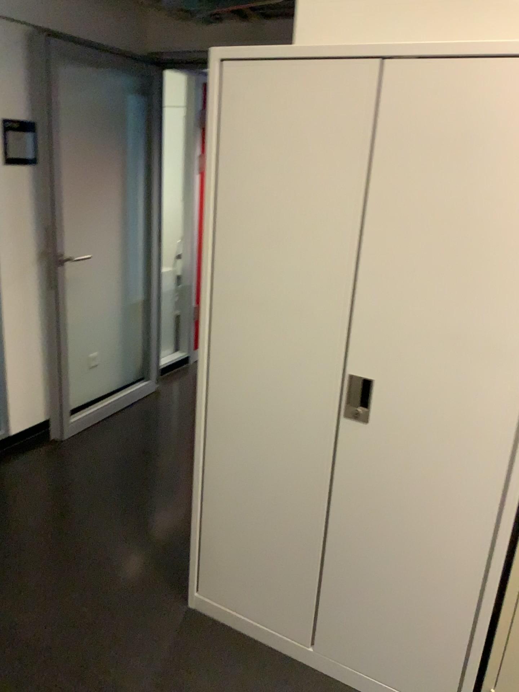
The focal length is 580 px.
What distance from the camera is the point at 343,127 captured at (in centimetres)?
148

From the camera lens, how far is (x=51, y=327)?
123 inches

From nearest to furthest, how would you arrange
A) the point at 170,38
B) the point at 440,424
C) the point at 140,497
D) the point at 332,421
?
the point at 440,424, the point at 332,421, the point at 140,497, the point at 170,38

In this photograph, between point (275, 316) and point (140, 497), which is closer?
point (275, 316)

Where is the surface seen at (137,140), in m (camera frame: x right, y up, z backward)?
(-0.75, 1.22, -3.56)

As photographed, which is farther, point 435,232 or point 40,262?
point 40,262

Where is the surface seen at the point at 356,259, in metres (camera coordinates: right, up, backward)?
(0.26, 0.21, -1.55)

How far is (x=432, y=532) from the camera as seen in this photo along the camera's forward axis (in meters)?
1.61

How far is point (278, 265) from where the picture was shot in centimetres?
167

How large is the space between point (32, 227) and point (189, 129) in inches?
65.5

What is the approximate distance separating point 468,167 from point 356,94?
1.10 ft

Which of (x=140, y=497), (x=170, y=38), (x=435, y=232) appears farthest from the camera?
(x=170, y=38)

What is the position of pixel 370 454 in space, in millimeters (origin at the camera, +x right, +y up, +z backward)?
(321, -332, -1656)

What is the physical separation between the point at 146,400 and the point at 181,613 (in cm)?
188

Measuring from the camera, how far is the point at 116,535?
8.11ft

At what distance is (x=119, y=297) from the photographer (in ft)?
12.2

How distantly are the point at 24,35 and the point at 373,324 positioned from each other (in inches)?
88.6

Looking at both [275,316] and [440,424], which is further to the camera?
[275,316]

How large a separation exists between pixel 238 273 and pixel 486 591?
113 centimetres

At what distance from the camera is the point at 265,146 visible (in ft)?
5.26

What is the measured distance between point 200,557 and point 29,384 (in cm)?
162

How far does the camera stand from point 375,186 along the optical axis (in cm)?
147

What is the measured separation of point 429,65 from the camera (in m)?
1.34
